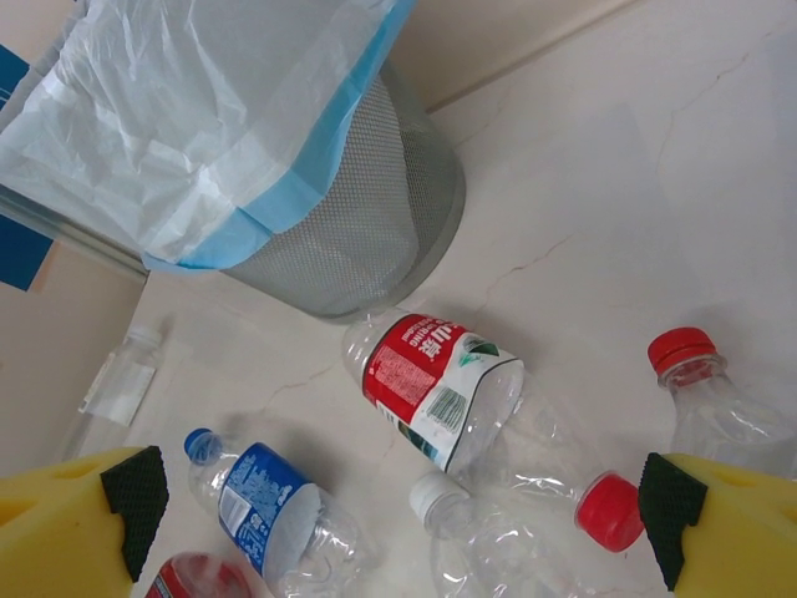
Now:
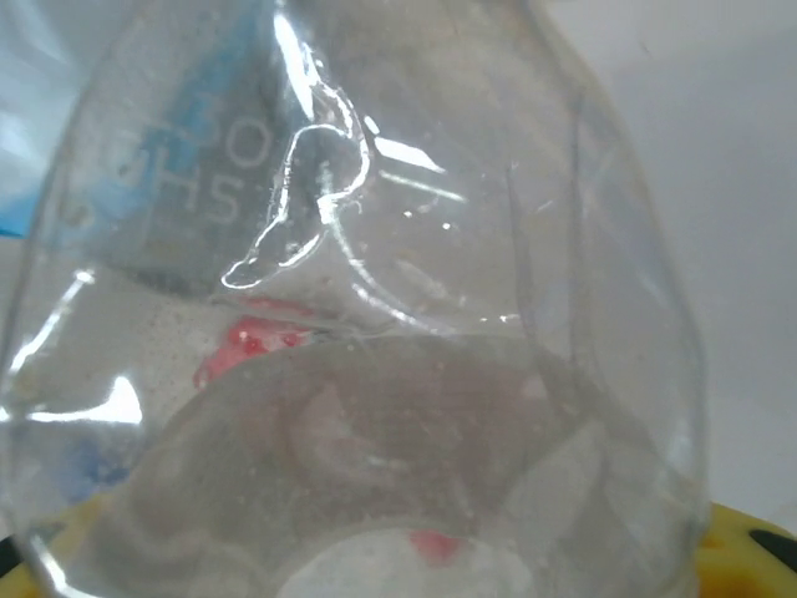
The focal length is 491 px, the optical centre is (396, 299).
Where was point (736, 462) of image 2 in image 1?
out of view
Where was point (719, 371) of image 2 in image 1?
out of view
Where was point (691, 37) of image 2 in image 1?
out of view
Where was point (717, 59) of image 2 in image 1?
out of view
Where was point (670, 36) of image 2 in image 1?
out of view
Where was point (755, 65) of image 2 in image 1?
out of view
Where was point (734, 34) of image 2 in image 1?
out of view
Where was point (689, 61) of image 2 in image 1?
out of view
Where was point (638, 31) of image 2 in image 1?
out of view
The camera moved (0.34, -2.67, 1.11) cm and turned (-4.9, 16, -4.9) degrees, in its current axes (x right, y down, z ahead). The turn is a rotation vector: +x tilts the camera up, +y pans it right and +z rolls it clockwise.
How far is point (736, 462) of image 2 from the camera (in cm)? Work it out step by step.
In image 1: out of view, so can't triangulate
Estimated depth ≈ 23.8 cm
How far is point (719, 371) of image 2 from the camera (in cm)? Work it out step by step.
In image 1: out of view, so can't triangulate
Estimated depth ≈ 25.7 cm
